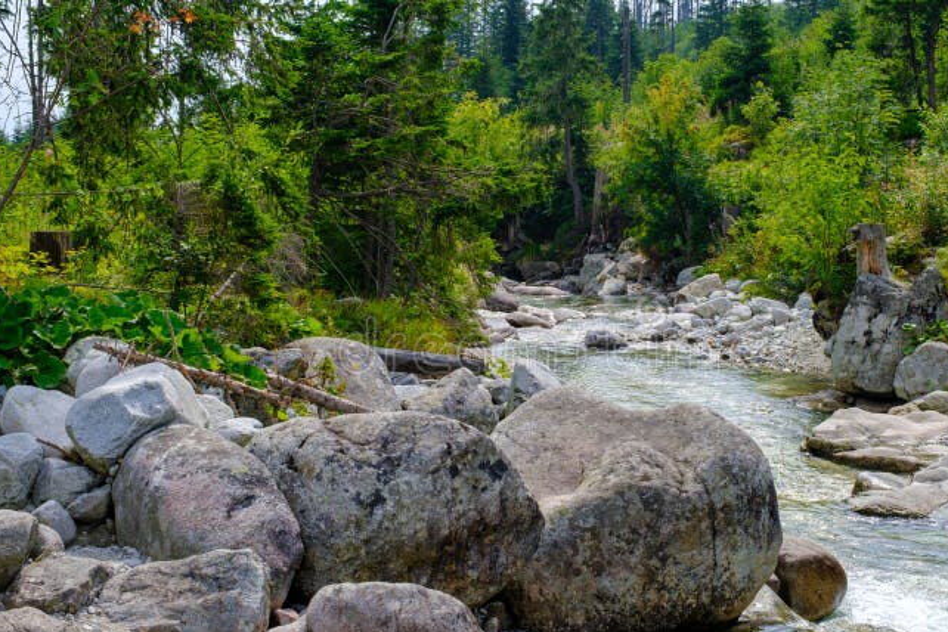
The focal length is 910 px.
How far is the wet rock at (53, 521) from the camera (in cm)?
483.2
